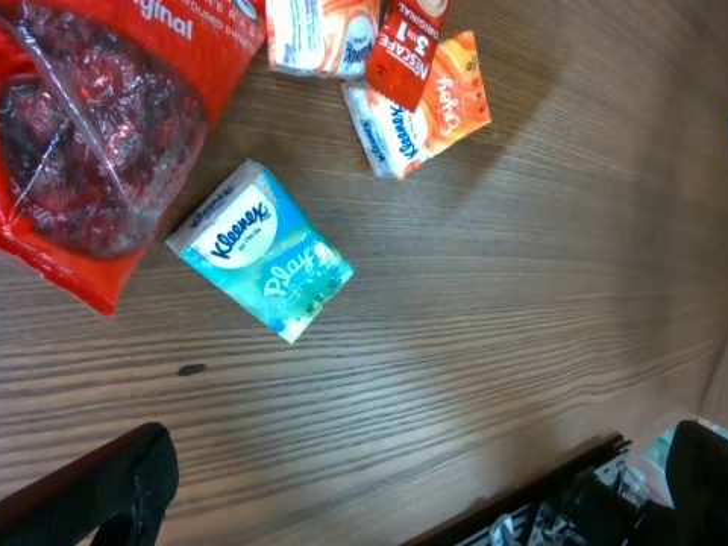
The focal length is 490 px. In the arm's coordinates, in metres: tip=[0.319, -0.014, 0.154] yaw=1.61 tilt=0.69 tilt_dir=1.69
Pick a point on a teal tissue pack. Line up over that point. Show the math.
Teal tissue pack: at (247, 241)
Going straight down, the gripper lands at: (194, 246)
Error right in the image ≈ 0.021 m
Error up in the image ≈ -0.001 m
Image right, in the arm's axes = (cos(yaw), sin(yaw)) = (cos(1.61), sin(1.61)) = (-0.039, 0.999)
Image up, in the arm's axes = (-sin(yaw), cos(yaw)) = (-0.999, -0.039)
Move = error right · image right + error up · image up = 0.021 · (-0.039, 0.999) + (-0.001) · (-0.999, -0.039) = (0.000, 0.021) m
Target = tip + move = (0.319, -0.014) + (0.000, 0.021) = (0.319, 0.007) m
Length of the move = √(0.000² + 0.021²) = 0.021 m
Already lined up (within 0.02 m)? 0.021 ≥ 0.02, so no
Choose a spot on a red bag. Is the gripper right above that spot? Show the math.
Red bag: at (85, 84)
Going straight down, the gripper lands at: (194, 246)
Error right in the image ≈ -0.028 m
Error up in the image ≈ 0.063 m
Image right, in the arm's axes = (cos(yaw), sin(yaw)) = (cos(1.61), sin(1.61)) = (-0.039, 0.999)
Image up, in the arm's axes = (-sin(yaw), cos(yaw)) = (-0.999, -0.039)
Move = error right · image right + error up · image up = -0.028 · (-0.039, 0.999) + 0.063 · (-0.999, -0.039) = (-0.062, -0.030) m
Target = tip + move = (0.319, -0.014) + (-0.062, -0.030) = (0.257, -0.044) m
Length of the move = √((-0.062)² + (-0.030)²) = 0.069 m
Lined up (within 0.02 m)? 0.069 ≥ 0.02, so no
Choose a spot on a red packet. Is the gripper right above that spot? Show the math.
Red packet: at (399, 61)
Going straight down, the gripper lands at: (194, 246)
Error right in the image ≈ 0.100 m
Error up in the image ≈ 0.070 m
Image right, in the arm's axes = (cos(yaw), sin(yaw)) = (cos(1.61), sin(1.61)) = (-0.039, 0.999)
Image up, in the arm's axes = (-sin(yaw), cos(yaw)) = (-0.999, -0.039)
Move = error right · image right + error up · image up = 0.100 · (-0.039, 0.999) + 0.070 · (-0.999, -0.039) = (-0.074, 0.097) m
Target = tip + move = (0.319, -0.014) + (-0.074, 0.097) = (0.245, 0.083) m
Length of the move = √((-0.074)² + 0.097²) = 0.122 m
Lined up (within 0.02 m)? 0.122 ≥ 0.02, so no
